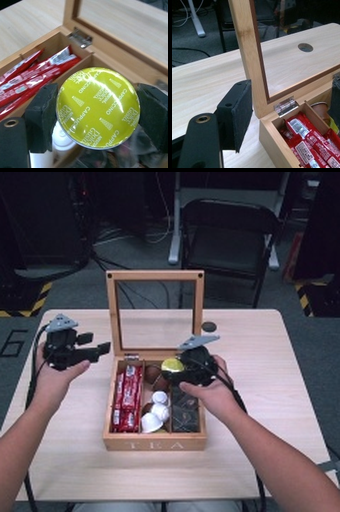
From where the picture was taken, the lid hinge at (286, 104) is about 23.4 cm away.
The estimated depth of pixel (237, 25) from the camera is 16.1 cm.
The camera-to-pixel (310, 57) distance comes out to 23.6 cm.
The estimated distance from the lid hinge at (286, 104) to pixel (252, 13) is 13.8 cm.
